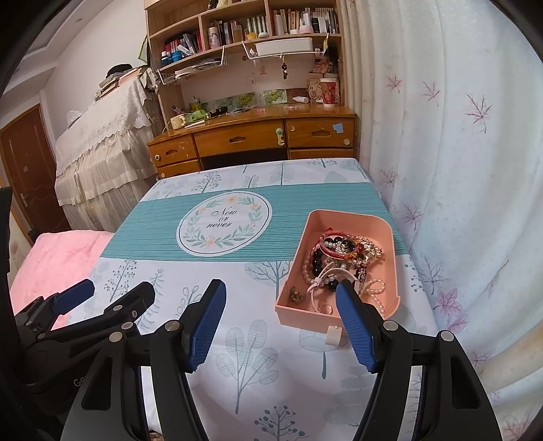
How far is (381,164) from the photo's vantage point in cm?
65.9

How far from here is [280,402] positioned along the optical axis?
0.167 m

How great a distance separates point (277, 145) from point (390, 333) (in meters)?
1.029

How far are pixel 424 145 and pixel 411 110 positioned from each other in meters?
0.093

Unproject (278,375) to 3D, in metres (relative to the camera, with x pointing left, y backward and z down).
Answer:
(0.002, -0.193, 0.157)

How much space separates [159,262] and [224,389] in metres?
0.261

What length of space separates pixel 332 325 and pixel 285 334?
2.42 inches

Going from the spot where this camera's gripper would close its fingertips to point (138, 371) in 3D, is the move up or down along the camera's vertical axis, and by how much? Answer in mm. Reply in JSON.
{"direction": "down", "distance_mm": 22}

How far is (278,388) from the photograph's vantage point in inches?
7.08

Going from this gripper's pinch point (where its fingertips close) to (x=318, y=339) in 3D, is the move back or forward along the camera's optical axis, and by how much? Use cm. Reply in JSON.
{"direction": "forward", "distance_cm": 9.1}

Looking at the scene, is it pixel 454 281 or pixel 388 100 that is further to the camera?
pixel 388 100

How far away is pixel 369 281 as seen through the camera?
26.3 cm

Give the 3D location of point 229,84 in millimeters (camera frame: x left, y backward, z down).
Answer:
(370, -1192, -1071)

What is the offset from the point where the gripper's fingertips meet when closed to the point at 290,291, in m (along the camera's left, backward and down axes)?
(-0.011, -0.118, 0.034)

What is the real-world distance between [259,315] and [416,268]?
0.395 meters

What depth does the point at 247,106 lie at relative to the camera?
51.48 inches

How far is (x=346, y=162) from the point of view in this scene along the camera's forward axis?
0.557 metres

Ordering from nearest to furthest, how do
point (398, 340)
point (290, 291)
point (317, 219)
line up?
point (398, 340) < point (290, 291) < point (317, 219)

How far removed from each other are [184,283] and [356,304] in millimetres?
288

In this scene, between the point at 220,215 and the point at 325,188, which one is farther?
the point at 325,188

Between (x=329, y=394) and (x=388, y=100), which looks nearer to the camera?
(x=329, y=394)

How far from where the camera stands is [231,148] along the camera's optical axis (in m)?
1.007

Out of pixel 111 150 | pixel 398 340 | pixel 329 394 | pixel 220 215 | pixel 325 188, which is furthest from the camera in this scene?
pixel 111 150

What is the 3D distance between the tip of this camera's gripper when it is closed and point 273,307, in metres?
0.144

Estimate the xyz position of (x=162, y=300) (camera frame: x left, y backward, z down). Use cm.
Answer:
(18.6, -27.9, 10.7)

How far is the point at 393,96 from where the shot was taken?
478 mm

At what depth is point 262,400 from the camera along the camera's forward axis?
171 millimetres
